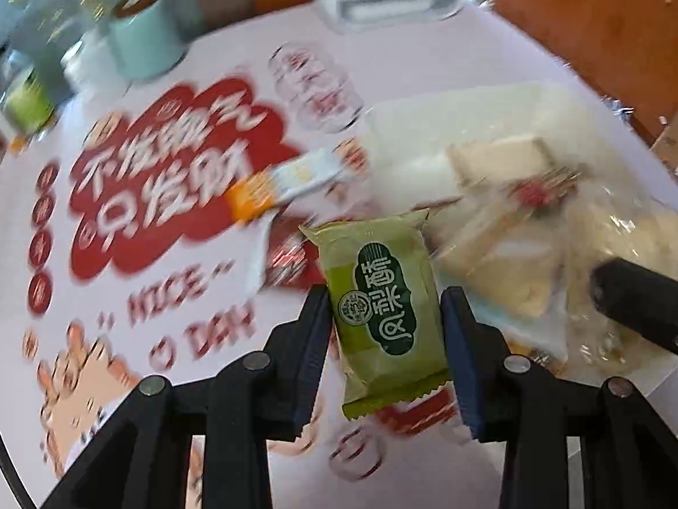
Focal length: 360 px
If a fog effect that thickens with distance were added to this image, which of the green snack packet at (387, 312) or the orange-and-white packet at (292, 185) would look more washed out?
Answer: the orange-and-white packet
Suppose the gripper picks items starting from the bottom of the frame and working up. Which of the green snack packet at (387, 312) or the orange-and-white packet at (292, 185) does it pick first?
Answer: the green snack packet
